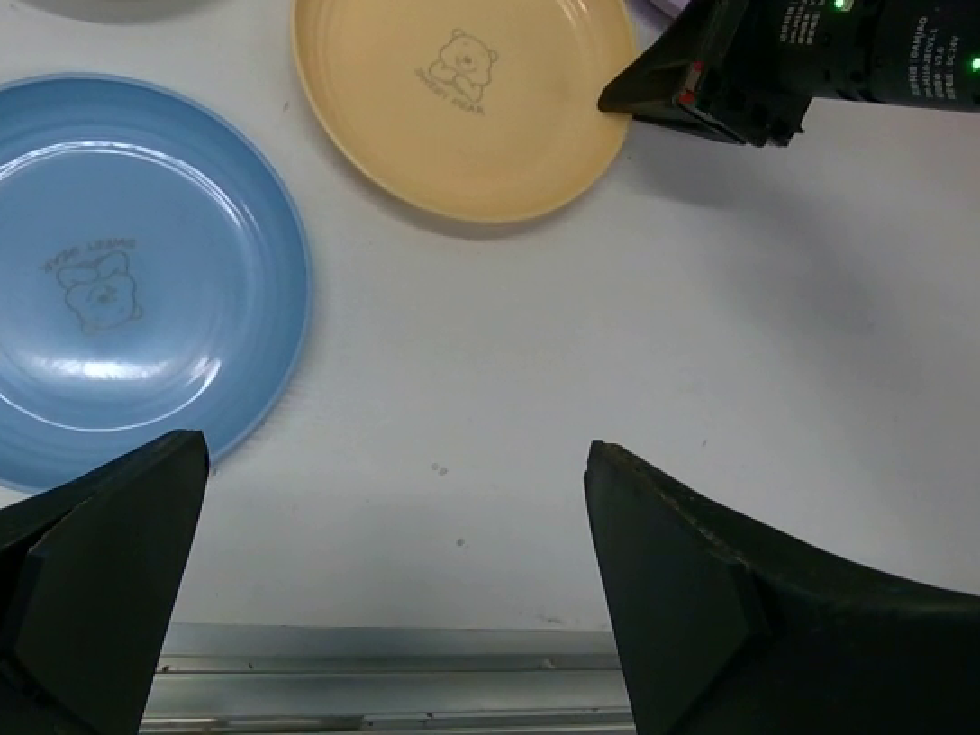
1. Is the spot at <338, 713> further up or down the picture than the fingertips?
Down.
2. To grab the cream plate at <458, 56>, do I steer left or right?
Right.
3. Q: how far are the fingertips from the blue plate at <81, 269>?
25.4 centimeters.
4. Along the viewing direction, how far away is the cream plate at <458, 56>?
40.3 centimeters.
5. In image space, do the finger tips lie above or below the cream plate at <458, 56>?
Below.
